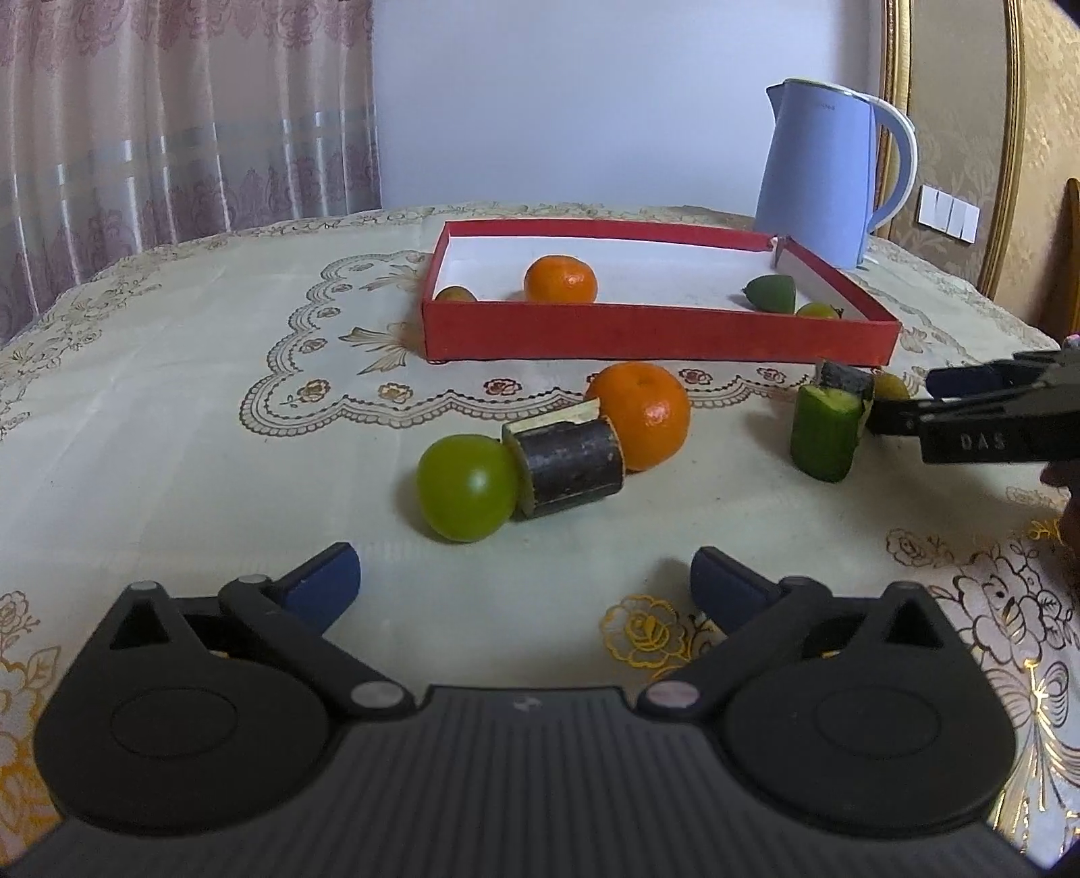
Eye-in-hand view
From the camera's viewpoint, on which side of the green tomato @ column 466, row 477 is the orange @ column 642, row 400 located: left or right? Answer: right
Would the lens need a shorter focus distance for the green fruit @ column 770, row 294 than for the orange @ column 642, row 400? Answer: no
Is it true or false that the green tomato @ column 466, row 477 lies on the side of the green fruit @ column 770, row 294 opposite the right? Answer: true
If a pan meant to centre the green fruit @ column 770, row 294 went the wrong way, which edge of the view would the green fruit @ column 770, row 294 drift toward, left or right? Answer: right
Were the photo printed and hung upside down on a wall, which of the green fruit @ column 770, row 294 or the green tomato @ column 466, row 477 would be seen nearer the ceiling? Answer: the green tomato
